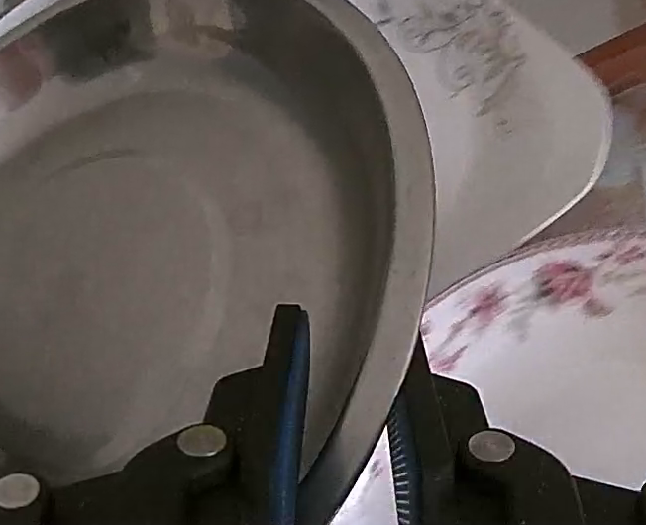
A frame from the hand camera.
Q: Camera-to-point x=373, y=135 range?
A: Roughly 13.9 centimetres.
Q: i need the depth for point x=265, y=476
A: Roughly 8.1 centimetres.
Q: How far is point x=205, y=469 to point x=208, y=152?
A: Roughly 12.3 centimetres.
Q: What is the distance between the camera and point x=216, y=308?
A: Roughly 16.0 centimetres.
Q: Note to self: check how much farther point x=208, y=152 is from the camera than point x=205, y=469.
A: Roughly 10.5 centimetres.
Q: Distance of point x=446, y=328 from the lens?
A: Roughly 17.0 centimetres.
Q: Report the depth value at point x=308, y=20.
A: Roughly 15.6 centimetres.
